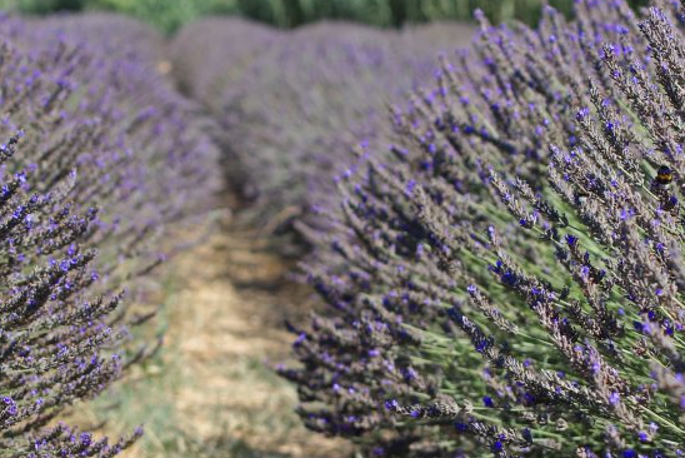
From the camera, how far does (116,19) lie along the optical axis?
14.0 m

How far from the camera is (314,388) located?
3095 millimetres

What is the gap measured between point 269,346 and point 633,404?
389cm

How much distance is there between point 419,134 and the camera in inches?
130

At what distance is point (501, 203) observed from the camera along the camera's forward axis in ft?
8.86

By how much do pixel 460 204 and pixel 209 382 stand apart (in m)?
2.55

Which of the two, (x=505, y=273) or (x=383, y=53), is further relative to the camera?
(x=383, y=53)

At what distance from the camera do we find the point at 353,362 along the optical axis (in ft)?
9.78

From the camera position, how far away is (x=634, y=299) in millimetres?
1707

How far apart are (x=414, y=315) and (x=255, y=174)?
4705 mm

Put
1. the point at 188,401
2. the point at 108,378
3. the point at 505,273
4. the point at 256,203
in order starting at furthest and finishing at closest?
the point at 256,203 > the point at 188,401 > the point at 108,378 > the point at 505,273

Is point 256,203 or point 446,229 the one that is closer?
point 446,229

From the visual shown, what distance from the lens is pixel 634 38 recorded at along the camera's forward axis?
318 cm

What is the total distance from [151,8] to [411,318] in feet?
55.7

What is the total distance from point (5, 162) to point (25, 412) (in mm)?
776

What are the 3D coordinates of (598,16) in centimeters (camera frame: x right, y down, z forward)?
(93, -77, 373)

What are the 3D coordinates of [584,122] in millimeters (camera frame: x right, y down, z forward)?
(554, -244, 2323)

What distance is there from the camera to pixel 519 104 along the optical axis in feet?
10.1

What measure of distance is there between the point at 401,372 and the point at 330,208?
192cm

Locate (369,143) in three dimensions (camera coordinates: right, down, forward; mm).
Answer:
(113, -369, 4299)

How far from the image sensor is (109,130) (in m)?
4.39

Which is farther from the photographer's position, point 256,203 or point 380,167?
point 256,203

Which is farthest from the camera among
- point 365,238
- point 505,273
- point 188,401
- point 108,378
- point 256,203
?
point 256,203
